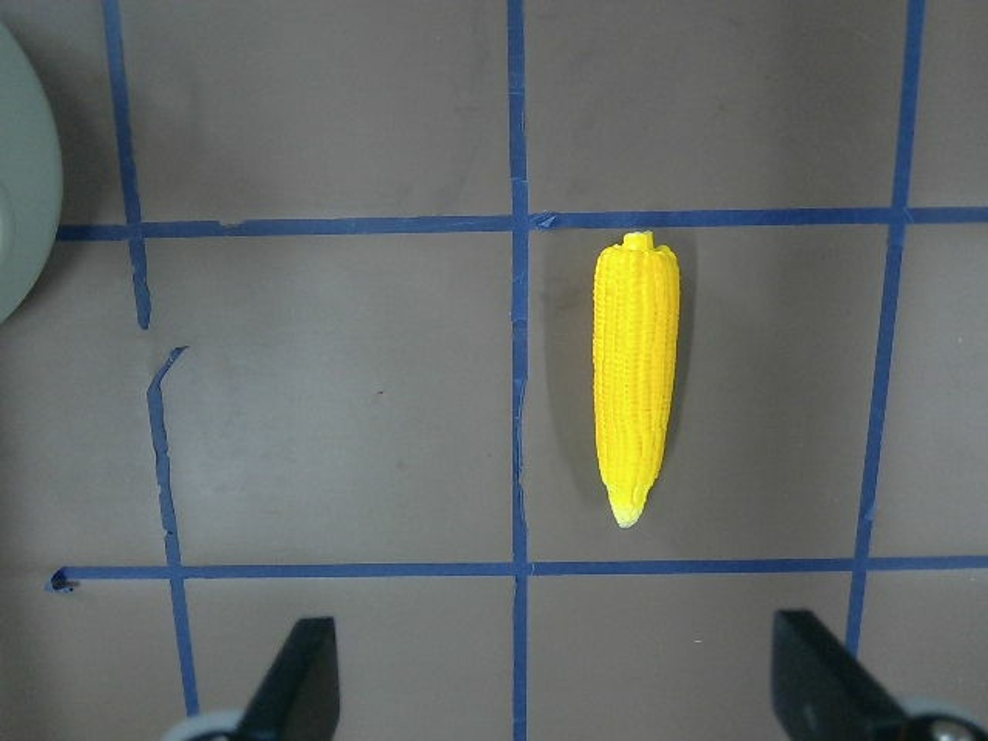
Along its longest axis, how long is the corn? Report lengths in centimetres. ~19 cm
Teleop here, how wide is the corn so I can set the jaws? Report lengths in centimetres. ~5 cm
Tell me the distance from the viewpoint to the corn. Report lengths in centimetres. ~42 cm
